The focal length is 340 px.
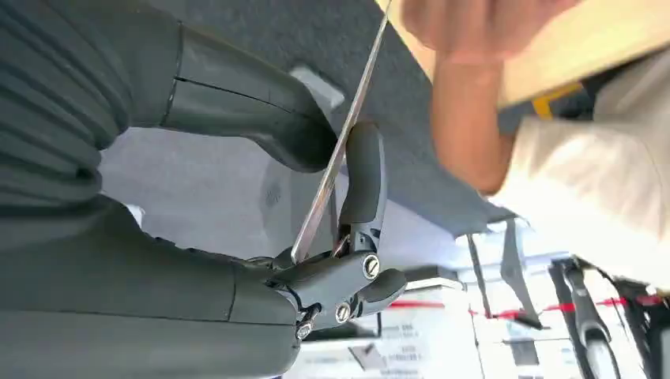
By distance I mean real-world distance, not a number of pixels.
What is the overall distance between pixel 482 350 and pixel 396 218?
3.867 metres

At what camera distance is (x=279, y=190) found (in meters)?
1.279

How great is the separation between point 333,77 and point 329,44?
185 mm

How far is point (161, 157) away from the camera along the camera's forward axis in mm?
1970

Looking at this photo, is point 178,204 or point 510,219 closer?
point 178,204

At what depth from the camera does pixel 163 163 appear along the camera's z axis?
203.1 cm

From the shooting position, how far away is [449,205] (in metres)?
3.029

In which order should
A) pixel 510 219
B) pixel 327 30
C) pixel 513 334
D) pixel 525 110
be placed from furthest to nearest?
pixel 513 334 > pixel 510 219 > pixel 525 110 > pixel 327 30

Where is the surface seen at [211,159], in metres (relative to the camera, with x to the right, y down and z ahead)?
(-0.735, -0.194, 2.019)

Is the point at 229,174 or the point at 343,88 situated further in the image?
the point at 229,174

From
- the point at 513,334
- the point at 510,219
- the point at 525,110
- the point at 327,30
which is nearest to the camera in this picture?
the point at 327,30

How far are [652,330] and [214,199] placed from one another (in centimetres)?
252.2

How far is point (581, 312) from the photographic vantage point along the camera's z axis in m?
1.515

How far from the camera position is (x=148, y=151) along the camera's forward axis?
190.3 centimetres

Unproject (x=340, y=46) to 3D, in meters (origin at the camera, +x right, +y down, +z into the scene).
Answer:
(0.020, -0.564, 1.320)

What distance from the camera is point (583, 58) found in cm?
41.2

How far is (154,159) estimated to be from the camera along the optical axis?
1.976 metres

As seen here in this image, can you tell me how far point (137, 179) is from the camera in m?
2.184

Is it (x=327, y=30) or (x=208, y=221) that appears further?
(x=208, y=221)

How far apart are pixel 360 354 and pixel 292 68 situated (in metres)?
1.743

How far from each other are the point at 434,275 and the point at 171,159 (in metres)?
4.485

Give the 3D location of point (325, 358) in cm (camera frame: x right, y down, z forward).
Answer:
(-17.2, 294.5, 602.2)

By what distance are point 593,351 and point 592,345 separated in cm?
2.5
